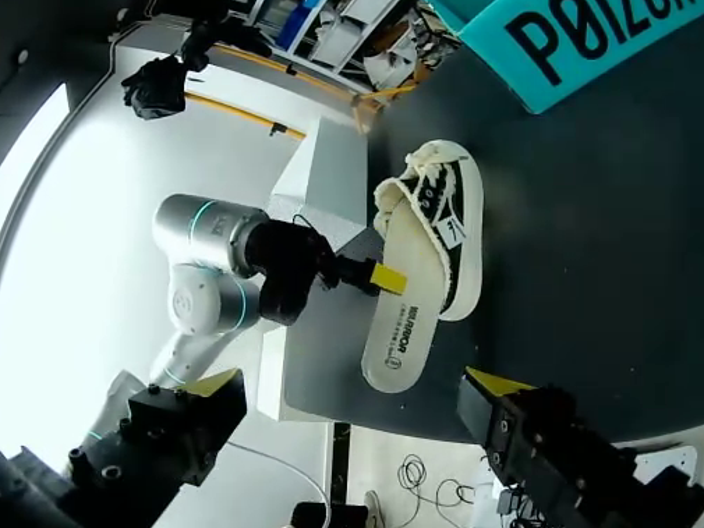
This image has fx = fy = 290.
the shoe at 444,219 depth from viewpoint: 316 mm.
viewer distance to the spot at 379,408: 410 mm.
dist the shoe at 444,219 to the spot at 236,361: 1526 mm.
the spot at 595,301 distance from lens: 193 mm.
viewer distance to the spot at 236,361: 1500 mm.
the spot at 293,450 ↔ the spot at 226,280 distance: 1565 mm.
viewer distance to the spot at 418,113: 539 mm.
sensor-to-spot at 293,450 distance: 1490 mm.
